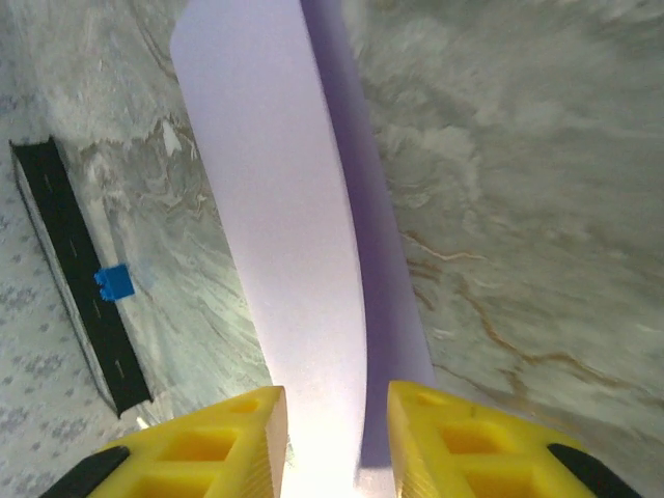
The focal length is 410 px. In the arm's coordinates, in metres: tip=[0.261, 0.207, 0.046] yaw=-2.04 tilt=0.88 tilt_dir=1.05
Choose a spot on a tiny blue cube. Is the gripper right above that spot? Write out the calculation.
Tiny blue cube: pixel (114, 279)
Spot straight below the gripper: (427, 346)
Offset right in the image ≈ -0.346 m
Offset up in the image ≈ -0.104 m (measured in the arm's xy plane; from this camera angle, the point appears above the landing spot)
Image right, in the arm's axes = (cos(yaw), sin(yaw)) = (cos(-2.04), sin(-2.04)) = (-0.452, -0.892)
Image up, in the arm's axes = (-sin(yaw), cos(yaw)) = (0.892, -0.452)
Move = offset right · image right + offset up · image up = -0.346 · (-0.452, -0.892) + (-0.104) · (0.892, -0.452) = (0.064, 0.356) m
New position = tip + move = (0.261, 0.207) + (0.064, 0.356) = (0.325, 0.563) m
Distance to move = √(0.064² + 0.356²) = 0.362 m
Lined up (within 0.02 m)? 0.362 ≥ 0.02, so no
